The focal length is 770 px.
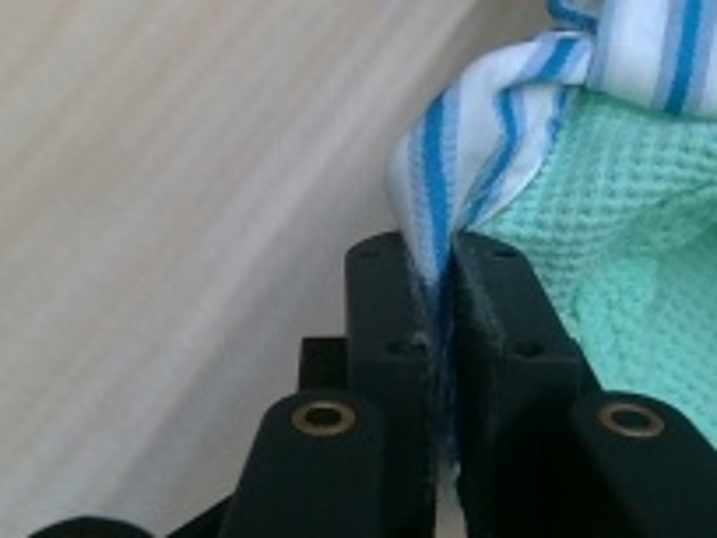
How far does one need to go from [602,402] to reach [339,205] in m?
0.085

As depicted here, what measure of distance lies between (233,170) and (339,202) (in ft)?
0.073

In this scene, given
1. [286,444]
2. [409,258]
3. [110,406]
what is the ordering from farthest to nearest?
[110,406] → [409,258] → [286,444]

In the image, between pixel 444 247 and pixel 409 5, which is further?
pixel 409 5

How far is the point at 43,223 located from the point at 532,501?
111 millimetres

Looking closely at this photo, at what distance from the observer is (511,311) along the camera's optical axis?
83 millimetres

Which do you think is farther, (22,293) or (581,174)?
(22,293)

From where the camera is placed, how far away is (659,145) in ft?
0.334

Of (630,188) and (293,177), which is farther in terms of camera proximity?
(293,177)

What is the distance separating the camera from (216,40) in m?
0.163

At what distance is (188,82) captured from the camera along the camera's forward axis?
159mm

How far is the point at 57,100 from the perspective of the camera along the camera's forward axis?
158mm

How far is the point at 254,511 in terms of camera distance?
6.1 cm

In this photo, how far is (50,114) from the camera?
0.157 meters

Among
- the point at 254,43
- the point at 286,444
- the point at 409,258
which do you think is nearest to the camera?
the point at 286,444

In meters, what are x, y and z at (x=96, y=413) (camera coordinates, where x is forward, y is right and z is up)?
(0.135, -0.046, -0.025)

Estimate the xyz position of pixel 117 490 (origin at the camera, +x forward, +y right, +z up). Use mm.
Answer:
(131, -41, -38)

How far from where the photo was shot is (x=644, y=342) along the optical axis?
11.7 cm

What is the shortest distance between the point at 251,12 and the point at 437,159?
0.084 metres

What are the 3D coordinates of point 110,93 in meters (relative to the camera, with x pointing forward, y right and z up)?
(0.158, -0.052, 0.037)

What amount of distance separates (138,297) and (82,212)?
0.071 feet

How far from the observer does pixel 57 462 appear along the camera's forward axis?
13.2 centimetres
